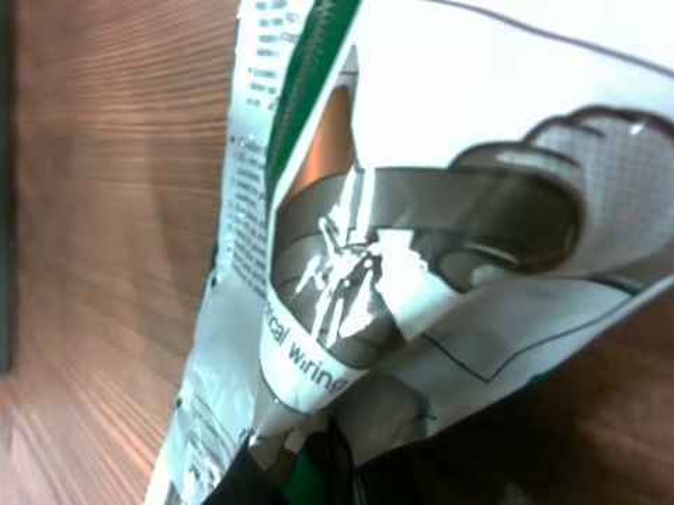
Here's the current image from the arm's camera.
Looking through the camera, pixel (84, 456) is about 250 mm away.
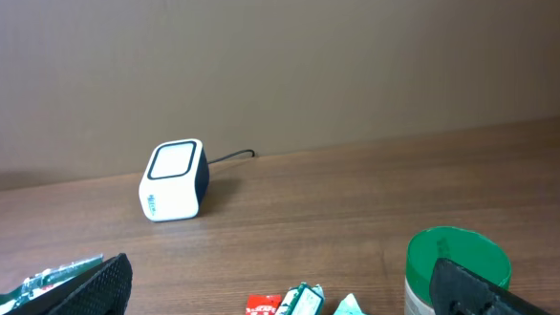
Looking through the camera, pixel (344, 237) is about 382 mm away.
